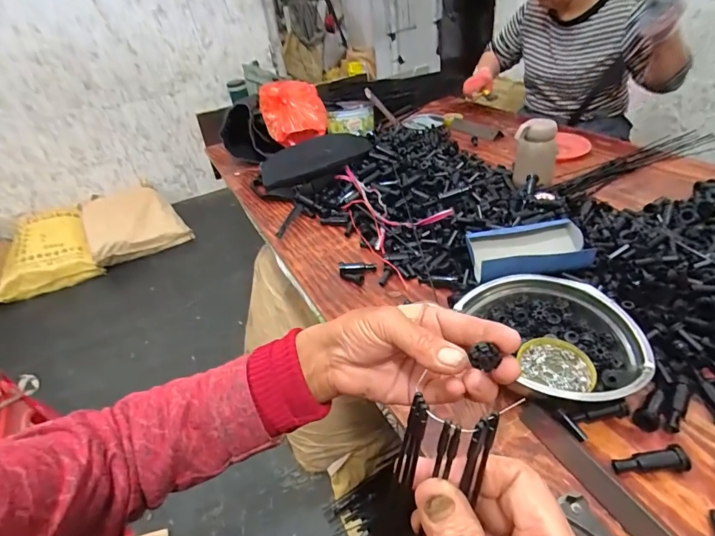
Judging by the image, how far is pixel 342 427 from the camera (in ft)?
3.77

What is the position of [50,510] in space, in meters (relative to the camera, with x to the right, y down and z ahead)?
(-0.191, 0.151, 0.251)

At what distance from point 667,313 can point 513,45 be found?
1464 mm

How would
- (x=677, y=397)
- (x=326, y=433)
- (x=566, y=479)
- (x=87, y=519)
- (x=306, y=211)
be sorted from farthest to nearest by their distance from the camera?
(x=326, y=433)
(x=306, y=211)
(x=677, y=397)
(x=566, y=479)
(x=87, y=519)

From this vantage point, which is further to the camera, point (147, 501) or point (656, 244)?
point (656, 244)

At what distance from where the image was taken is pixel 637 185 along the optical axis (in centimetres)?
89.4

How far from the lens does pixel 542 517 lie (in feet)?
0.59

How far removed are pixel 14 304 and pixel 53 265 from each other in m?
0.28

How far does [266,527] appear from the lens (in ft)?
3.75

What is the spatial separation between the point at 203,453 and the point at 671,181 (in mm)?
1045

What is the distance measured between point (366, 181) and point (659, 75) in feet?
3.36

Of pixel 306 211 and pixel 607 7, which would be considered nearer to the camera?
pixel 306 211

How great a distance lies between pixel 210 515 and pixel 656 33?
1.84 meters

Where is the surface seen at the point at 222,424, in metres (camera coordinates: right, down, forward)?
(-0.107, 0.124, 0.320)

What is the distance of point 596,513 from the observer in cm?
38.0

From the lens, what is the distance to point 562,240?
0.65 meters

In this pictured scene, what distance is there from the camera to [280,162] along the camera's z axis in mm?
1090

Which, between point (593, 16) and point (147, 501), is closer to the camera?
point (147, 501)

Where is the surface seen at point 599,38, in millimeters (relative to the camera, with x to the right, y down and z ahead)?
(804, -763, 1338)

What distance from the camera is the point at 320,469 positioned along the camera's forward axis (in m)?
1.24

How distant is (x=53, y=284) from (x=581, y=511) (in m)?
2.79

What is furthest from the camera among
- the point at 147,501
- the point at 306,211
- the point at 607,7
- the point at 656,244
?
the point at 607,7

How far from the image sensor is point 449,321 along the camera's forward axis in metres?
0.29
